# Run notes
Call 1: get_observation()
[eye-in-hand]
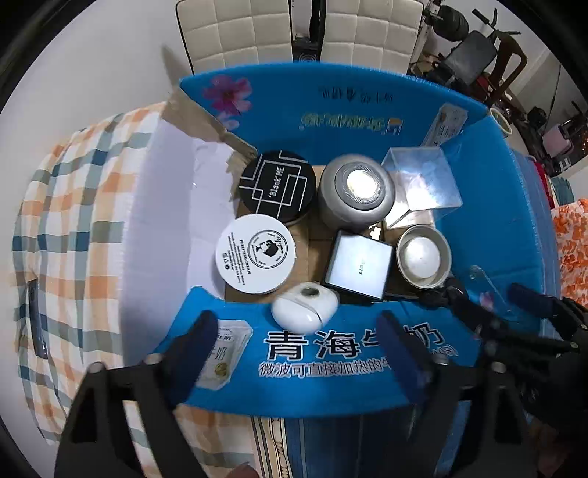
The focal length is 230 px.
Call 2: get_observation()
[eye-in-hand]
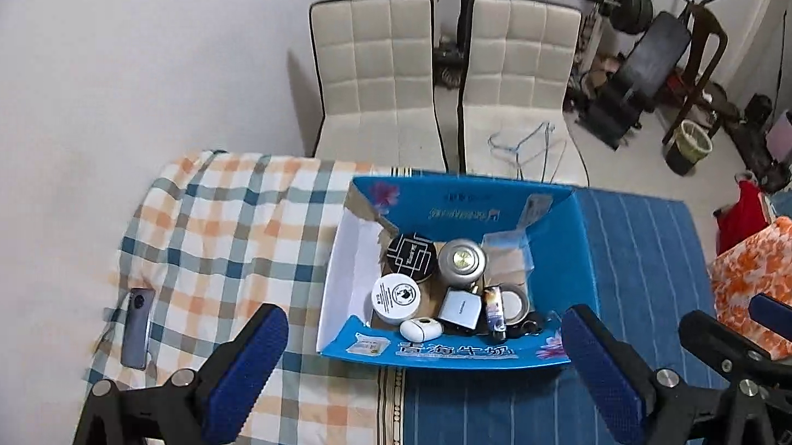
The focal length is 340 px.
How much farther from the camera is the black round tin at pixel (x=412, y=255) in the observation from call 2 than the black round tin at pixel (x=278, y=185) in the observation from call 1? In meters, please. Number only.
0.281

